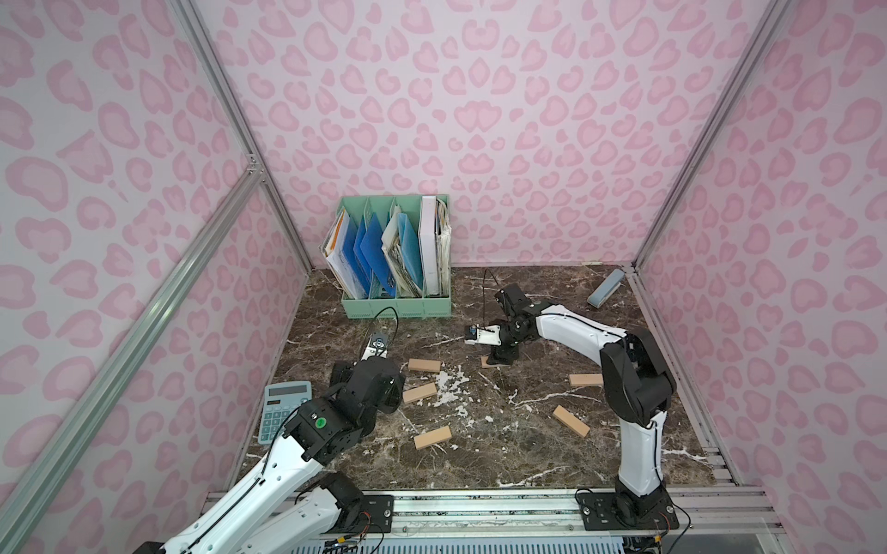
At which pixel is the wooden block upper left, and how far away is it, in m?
(428, 365), 0.986 m
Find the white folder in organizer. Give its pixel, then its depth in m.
(428, 242), 0.961 m
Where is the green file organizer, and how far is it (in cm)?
(385, 256), 97.3 cm
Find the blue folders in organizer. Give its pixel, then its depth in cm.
(367, 255), 100.8 cm
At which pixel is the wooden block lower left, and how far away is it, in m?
(442, 434), 0.858 m
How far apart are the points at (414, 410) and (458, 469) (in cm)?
18.2
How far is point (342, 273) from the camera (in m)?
0.950
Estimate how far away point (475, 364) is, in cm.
98.7
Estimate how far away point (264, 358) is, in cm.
101.8
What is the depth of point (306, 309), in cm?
112.5
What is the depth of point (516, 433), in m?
0.864
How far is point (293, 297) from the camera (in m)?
1.194
